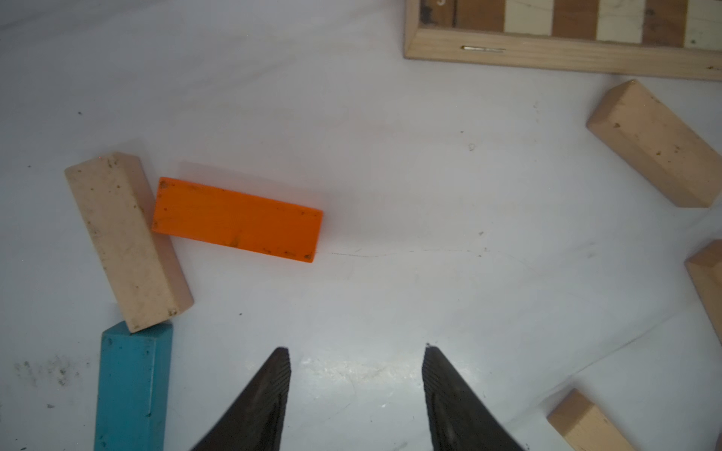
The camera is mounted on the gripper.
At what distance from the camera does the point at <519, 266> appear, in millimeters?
167 mm.
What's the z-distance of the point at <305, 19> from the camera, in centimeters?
14.8 cm.
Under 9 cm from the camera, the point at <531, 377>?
No.
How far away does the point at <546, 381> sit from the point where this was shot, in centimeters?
17.4 cm.
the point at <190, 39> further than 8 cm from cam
Yes.
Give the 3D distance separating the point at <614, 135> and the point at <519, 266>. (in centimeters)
9.3 cm.
